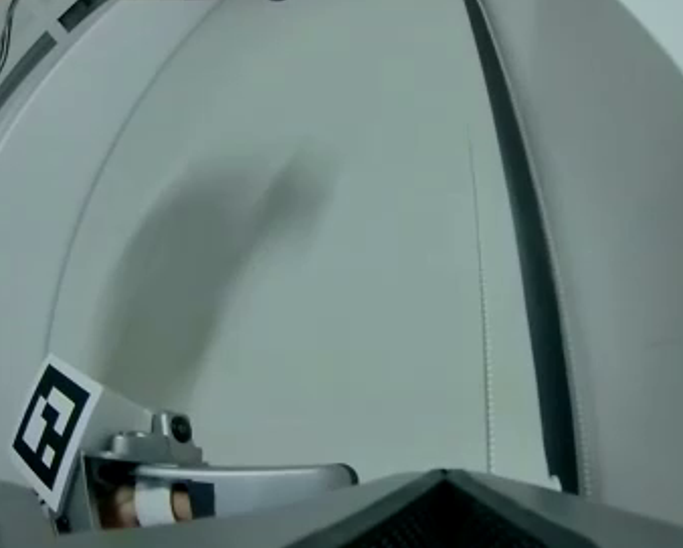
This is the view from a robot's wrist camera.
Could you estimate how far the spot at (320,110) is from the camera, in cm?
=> 42.9
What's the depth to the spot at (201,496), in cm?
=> 11.9
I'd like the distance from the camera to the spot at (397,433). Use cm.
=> 24.3
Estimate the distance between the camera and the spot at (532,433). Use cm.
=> 21.0
